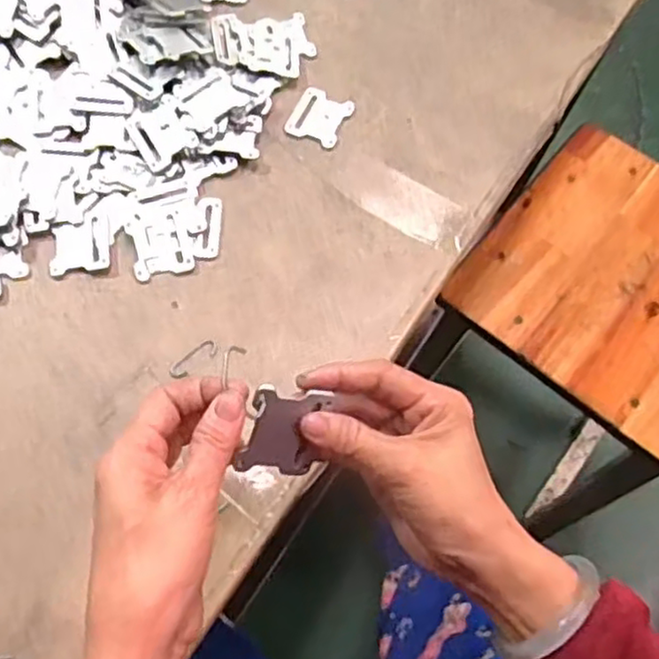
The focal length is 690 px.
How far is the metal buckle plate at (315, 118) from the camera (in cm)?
57.1
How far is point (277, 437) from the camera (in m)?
0.351
